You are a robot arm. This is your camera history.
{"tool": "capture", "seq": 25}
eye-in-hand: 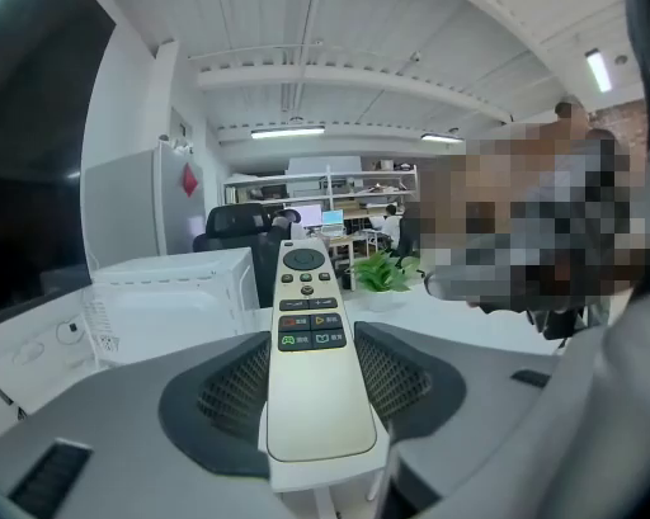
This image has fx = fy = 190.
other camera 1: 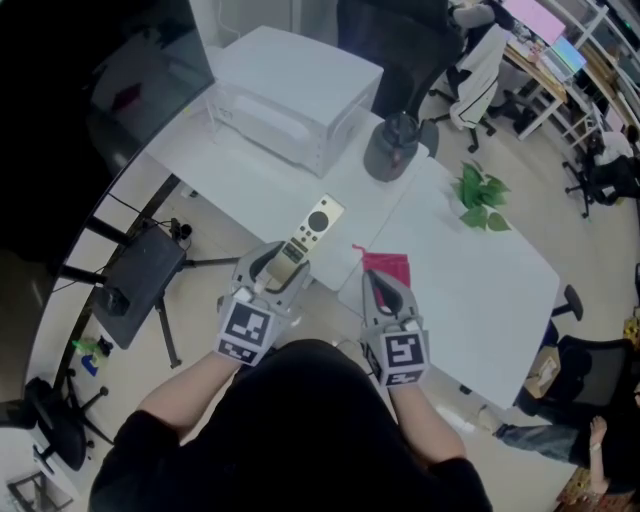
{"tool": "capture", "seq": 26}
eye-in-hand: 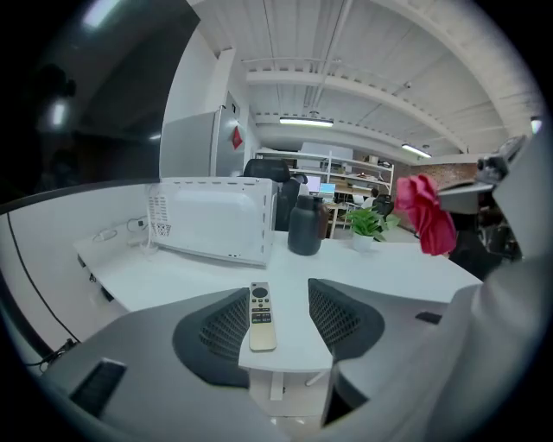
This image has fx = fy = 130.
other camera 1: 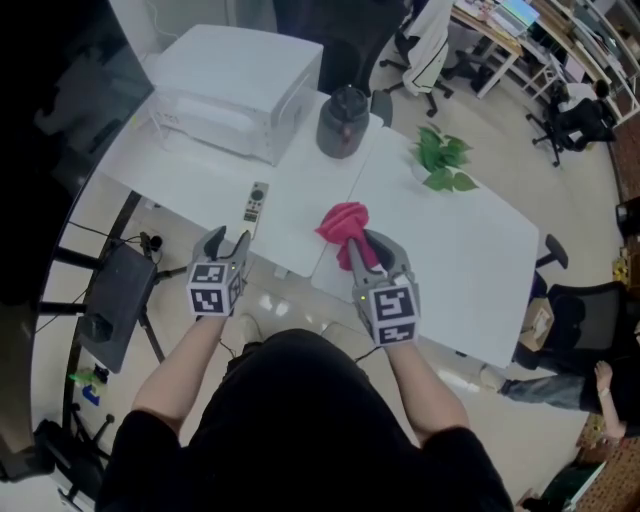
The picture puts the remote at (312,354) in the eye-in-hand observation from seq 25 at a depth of 10 centimeters.
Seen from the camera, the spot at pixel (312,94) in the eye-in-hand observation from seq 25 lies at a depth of 217 centimeters.
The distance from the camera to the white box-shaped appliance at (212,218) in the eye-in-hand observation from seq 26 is 33 centimeters.
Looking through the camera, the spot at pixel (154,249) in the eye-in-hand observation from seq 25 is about 68 centimeters away.
